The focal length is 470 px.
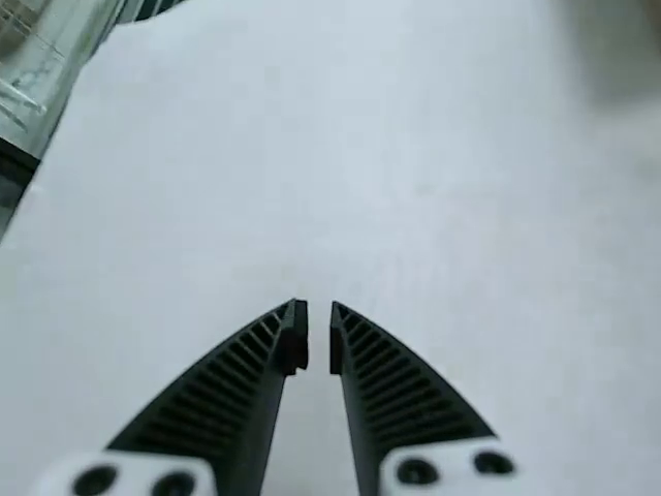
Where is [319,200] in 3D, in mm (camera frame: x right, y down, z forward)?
(-7, -26, 267)

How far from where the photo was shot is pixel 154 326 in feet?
0.926

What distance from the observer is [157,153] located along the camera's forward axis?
1.242 ft

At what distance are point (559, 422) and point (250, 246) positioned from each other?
0.182 metres

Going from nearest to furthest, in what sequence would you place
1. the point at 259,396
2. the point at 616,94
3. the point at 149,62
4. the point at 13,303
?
the point at 259,396, the point at 616,94, the point at 13,303, the point at 149,62

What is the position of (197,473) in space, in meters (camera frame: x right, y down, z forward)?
(-0.020, 0.034, 0.071)

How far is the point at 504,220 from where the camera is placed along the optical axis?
8.12 inches

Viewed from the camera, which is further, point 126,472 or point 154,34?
point 154,34

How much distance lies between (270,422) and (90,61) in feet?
1.927

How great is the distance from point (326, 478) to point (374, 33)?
0.271 m

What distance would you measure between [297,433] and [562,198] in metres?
0.151

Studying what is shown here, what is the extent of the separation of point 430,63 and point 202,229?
0.175 meters

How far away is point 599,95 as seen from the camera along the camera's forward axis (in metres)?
0.213

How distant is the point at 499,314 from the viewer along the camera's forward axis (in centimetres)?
18.7

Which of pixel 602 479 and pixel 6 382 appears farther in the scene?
pixel 6 382

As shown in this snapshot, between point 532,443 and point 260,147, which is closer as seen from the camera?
point 532,443

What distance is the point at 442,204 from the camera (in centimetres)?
22.6

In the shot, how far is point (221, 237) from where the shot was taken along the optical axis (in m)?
0.292

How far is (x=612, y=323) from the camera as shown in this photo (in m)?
0.167

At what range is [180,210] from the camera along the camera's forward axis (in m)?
0.327

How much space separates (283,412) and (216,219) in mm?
141

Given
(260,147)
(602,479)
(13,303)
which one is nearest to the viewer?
(602,479)

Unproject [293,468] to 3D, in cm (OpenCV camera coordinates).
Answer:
(-1.6, 9.3, 19.6)
